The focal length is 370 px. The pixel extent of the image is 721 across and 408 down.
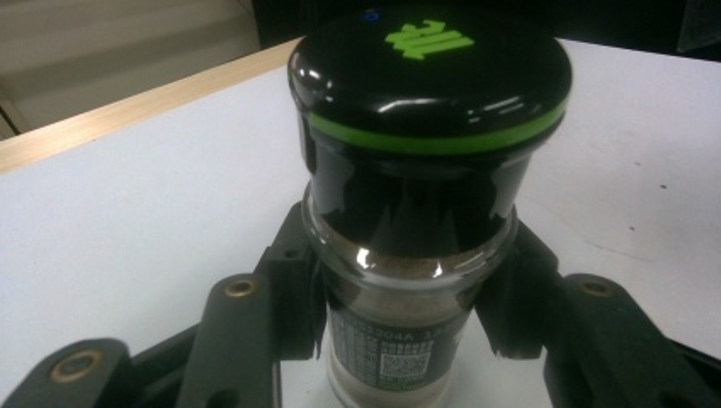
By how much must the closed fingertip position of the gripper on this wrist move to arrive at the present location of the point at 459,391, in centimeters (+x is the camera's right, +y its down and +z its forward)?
(2.3, 5.5, 0.8)

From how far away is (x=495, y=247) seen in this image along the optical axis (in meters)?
0.06

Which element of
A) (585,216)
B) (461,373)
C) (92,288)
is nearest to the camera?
(461,373)

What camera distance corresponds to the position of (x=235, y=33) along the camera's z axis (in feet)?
4.67

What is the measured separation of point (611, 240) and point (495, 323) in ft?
0.44

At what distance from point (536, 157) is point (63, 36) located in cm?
136.1

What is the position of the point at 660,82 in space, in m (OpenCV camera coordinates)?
(0.253, -0.103, 0.309)

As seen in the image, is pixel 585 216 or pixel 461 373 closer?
pixel 461 373

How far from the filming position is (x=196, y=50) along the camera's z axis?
4.418 ft

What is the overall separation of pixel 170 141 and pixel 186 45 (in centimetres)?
129.2

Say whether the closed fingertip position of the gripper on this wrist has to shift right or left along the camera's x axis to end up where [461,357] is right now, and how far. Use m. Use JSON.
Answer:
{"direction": "right", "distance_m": 0.026}

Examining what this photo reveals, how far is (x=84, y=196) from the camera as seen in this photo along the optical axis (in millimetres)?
203

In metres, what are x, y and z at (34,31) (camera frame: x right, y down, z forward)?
(-0.900, -0.478, 1.014)

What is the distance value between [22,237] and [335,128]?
0.21 metres

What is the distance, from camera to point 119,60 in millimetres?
1188

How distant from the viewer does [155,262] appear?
166mm

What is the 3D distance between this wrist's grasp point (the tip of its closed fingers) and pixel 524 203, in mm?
110

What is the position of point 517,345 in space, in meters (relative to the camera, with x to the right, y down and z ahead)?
(0.030, 0.027, 0.071)

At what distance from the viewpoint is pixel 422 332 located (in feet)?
0.22

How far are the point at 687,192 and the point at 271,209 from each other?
0.22 metres

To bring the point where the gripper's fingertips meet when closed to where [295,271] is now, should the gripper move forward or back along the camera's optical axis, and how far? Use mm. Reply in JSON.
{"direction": "back", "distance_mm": 42}

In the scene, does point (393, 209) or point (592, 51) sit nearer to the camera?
point (393, 209)

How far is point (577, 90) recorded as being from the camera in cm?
29.8

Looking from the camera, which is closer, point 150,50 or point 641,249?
point 641,249

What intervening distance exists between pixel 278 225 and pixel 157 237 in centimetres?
5.8

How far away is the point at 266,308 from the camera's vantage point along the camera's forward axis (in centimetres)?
6.2

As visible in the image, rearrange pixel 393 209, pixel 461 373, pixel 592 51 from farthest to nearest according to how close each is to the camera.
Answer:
pixel 592 51 > pixel 461 373 > pixel 393 209
